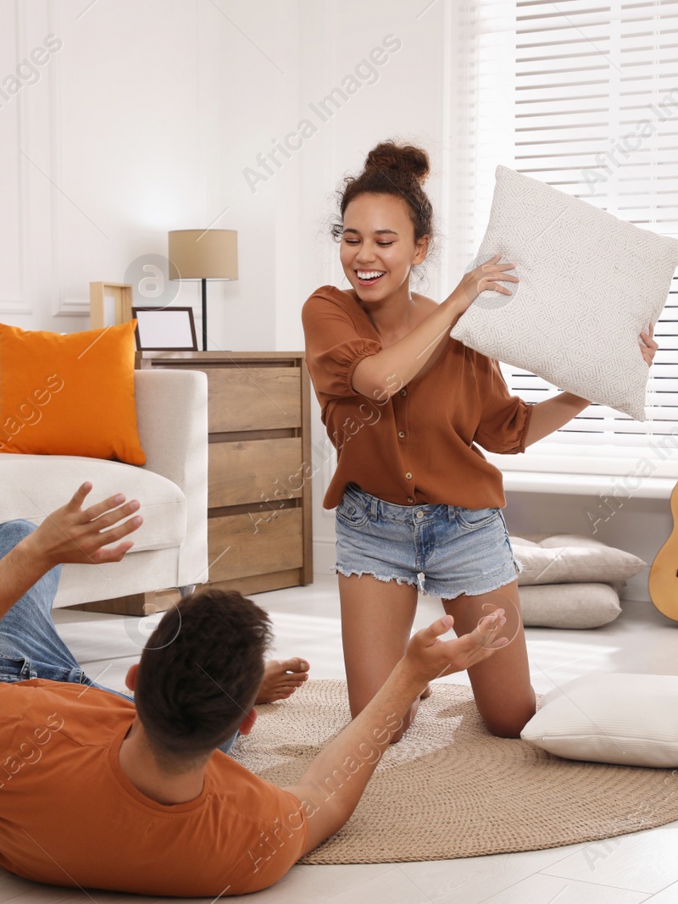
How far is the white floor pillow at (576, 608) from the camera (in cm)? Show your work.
Edges: (520, 605), (620, 605)
Real size ≈ 29.6 cm
Size in pixels = 620 - 520 = 100 px
Focal length ≈ 1150 px
Distance from the camera = focal length * real size / size in pixels = 1150 * 29.6 / 100 = 340.4 cm
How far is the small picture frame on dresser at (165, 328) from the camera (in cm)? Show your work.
Edges: (136, 329), (195, 328)
Real size ≈ 20.7 cm
Size in pixels = sqrt((195 - 136)^2 + (329 - 328)^2) = 59 px
Distance from the camera = focal length * real size / size in pixels = 1150 * 20.7 / 59 = 403.5 cm
